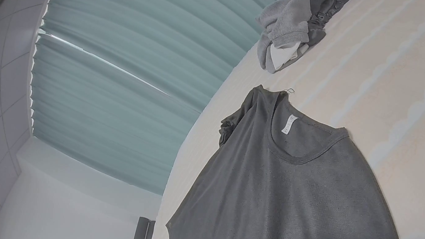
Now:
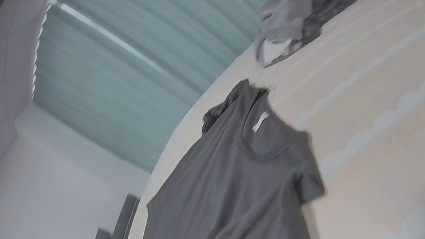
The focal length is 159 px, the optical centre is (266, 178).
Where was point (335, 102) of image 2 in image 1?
[365, 98]
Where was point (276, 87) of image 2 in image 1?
[295, 90]
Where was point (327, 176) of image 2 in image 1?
[378, 165]
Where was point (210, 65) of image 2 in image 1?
[207, 80]
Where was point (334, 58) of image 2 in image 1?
[349, 57]
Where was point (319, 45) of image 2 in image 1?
[328, 45]
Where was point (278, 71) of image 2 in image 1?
[291, 75]
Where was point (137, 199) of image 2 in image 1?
[150, 221]
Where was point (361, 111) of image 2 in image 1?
[393, 104]
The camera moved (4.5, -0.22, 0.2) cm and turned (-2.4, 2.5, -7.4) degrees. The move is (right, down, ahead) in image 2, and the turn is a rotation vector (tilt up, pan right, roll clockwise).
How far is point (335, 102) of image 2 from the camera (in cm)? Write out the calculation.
Match in image 1: (365, 98)
Lens distortion: too large to triangulate
Depth by eye ≈ 15.3 cm
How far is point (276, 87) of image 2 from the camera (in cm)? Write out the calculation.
Match in image 1: (295, 90)
Lens distortion: too large to triangulate
Depth by eye ≈ 26.4 cm
